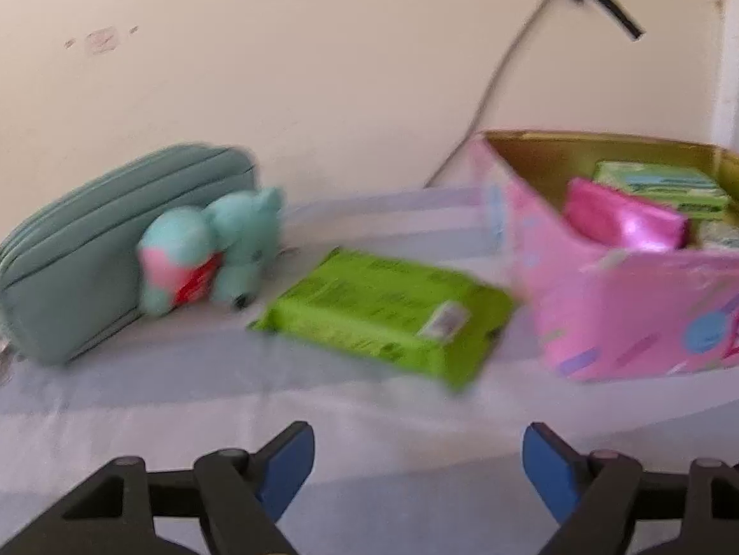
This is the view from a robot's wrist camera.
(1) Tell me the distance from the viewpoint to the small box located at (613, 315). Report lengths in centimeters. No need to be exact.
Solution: approx. 21 cm
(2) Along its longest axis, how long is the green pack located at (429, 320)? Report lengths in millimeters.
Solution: approx. 117 mm
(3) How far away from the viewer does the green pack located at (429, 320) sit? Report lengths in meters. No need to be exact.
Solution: approx. 0.24 m
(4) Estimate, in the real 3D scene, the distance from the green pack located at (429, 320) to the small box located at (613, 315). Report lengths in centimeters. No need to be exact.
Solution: approx. 9 cm
